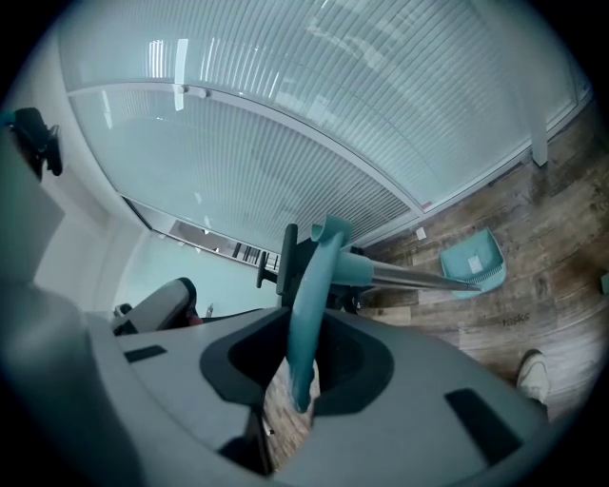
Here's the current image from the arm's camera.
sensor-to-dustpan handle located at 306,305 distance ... 3 inches
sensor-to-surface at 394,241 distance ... 30 inches
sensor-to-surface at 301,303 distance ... 4 inches
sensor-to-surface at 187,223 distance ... 42 inches
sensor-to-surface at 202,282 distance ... 67 inches
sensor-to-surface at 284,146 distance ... 19 inches
